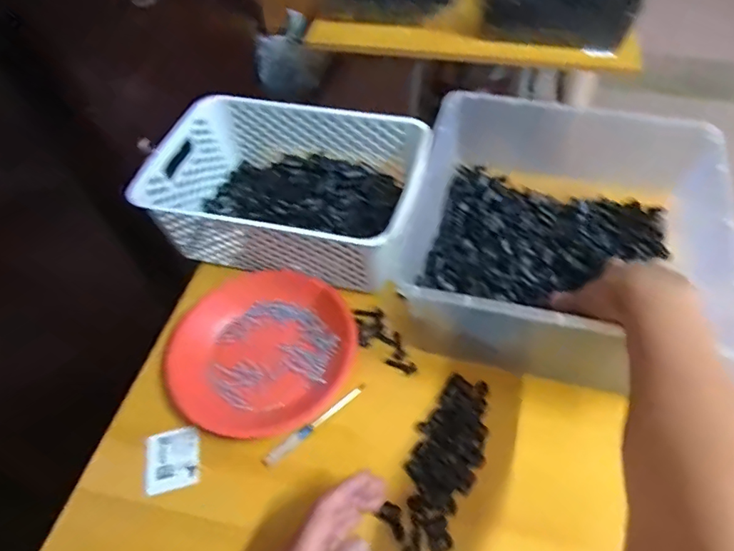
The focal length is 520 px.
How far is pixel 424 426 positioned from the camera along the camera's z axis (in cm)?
52.3

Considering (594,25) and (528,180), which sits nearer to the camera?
(528,180)

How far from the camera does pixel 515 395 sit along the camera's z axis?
20.83 inches

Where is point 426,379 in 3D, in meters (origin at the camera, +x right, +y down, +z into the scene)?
(0.063, 0.110, 0.552)

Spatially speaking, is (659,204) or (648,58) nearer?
(659,204)

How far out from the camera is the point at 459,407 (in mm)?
523

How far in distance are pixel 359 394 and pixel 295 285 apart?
0.147m

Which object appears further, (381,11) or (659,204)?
(381,11)

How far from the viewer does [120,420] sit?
0.545 meters

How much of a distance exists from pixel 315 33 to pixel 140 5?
0.394 metres

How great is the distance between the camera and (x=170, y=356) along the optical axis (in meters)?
0.576

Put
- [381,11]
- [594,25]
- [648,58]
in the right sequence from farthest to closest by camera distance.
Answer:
[648,58] > [381,11] > [594,25]

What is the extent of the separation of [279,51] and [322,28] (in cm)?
82.8

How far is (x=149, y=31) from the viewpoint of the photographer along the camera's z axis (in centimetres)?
64.3

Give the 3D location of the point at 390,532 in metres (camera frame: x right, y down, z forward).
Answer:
(0.022, 0.232, 0.470)

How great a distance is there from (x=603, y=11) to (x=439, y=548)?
883 mm

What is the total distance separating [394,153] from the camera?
0.700 metres

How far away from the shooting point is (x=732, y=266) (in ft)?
1.496

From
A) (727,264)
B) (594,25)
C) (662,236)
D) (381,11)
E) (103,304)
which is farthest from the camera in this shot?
(381,11)

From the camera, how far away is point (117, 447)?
0.530 meters

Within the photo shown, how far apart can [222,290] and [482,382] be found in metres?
0.312

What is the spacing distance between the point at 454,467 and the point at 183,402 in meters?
0.288

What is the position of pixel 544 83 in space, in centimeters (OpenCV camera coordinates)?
(52.6, -56.6, 152.2)
